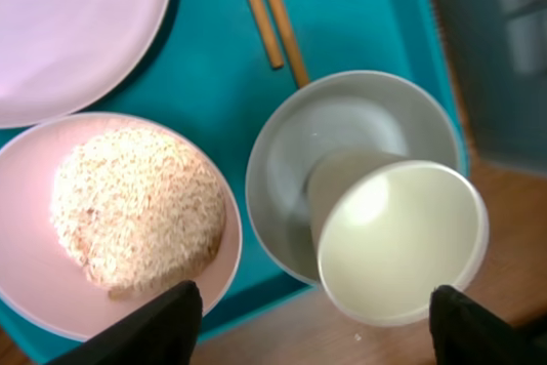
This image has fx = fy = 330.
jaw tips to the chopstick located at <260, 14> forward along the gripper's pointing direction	13.7 centimeters
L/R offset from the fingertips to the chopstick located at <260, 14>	left 3.1 centimeters
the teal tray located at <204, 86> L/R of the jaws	left
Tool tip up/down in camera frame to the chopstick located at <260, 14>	up
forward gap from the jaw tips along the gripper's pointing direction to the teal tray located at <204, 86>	12.7 centimeters
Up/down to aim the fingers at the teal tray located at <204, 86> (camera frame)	up
